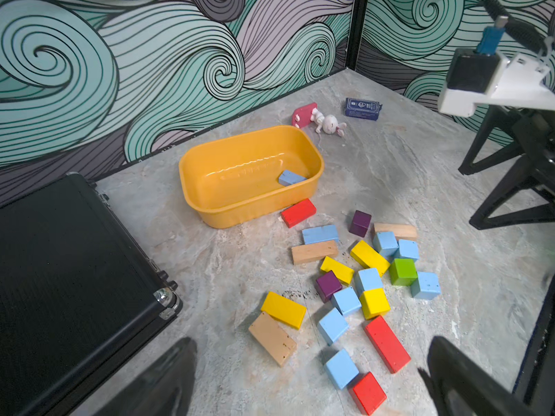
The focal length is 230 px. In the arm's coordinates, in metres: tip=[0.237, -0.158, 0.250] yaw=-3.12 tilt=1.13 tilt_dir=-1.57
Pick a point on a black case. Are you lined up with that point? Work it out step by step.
Black case: pixel (78, 298)
Spot straight below the gripper: (304, 385)
Error right in the image ≈ -0.269 m
Error up in the image ≈ 0.076 m
Image right, in the arm's axes = (cos(yaw), sin(yaw)) = (cos(-3.12), sin(-3.12)) = (-1.000, -0.022)
Image up, in the arm's axes = (-sin(yaw), cos(yaw)) = (0.022, -1.000)
Move = error right * image right + error up * image up = -0.269 * (-1.000, -0.022) + 0.076 * (0.022, -1.000) = (0.271, -0.070) m
Goal = tip + move = (0.237, -0.158) + (0.271, -0.070) = (0.508, -0.228) m
Distance to move = sqrt(0.271^2 + (-0.070)^2) = 0.280 m
Lined up (within 0.02 m)? 0.280 >= 0.02, so no
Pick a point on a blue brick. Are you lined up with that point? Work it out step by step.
Blue brick: pixel (344, 299)
Spot straight below the gripper: (304, 385)
Error right in the image ≈ 0.055 m
Error up in the image ≈ 0.090 m
Image right, in the arm's axes = (cos(yaw), sin(yaw)) = (cos(-3.12), sin(-3.12)) = (-1.000, -0.022)
Image up, in the arm's axes = (-sin(yaw), cos(yaw)) = (0.022, -1.000)
Move = error right * image right + error up * image up = 0.055 * (-1.000, -0.022) + 0.090 * (0.022, -1.000) = (-0.053, -0.091) m
Goal = tip + move = (0.237, -0.158) + (-0.053, -0.091) = (0.184, -0.249) m
Distance to move = sqrt((-0.053)^2 + (-0.091)^2) = 0.105 m
Lined up (within 0.02 m)? 0.105 >= 0.02, so no
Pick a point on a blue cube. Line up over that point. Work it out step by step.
Blue cube: pixel (342, 370)
Spot straight below the gripper: (304, 385)
Error right in the image ≈ 0.045 m
Error up in the image ≈ 0.011 m
Image right, in the arm's axes = (cos(yaw), sin(yaw)) = (cos(-3.12), sin(-3.12)) = (-1.000, -0.022)
Image up, in the arm's axes = (-sin(yaw), cos(yaw)) = (0.022, -1.000)
Move = error right * image right + error up * image up = 0.045 * (-1.000, -0.022) + 0.011 * (0.022, -1.000) = (-0.045, -0.012) m
Goal = tip + move = (0.237, -0.158) + (-0.045, -0.012) = (0.192, -0.170) m
Distance to move = sqrt((-0.045)^2 + (-0.012)^2) = 0.047 m
Lined up before the move (within 0.02 m)? 0.047 >= 0.02, so no
